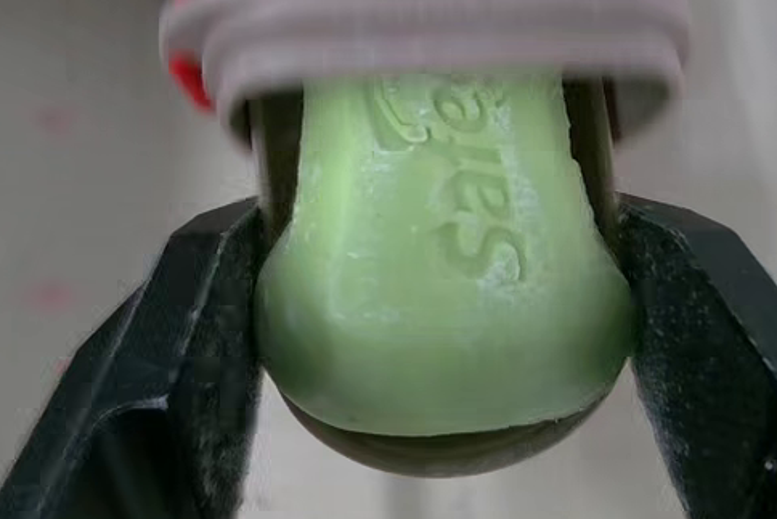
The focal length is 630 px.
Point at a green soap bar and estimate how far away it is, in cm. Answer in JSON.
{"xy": [443, 290], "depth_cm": 7.5}
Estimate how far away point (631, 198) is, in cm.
9.4
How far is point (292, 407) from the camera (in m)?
0.080
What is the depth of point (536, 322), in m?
0.074
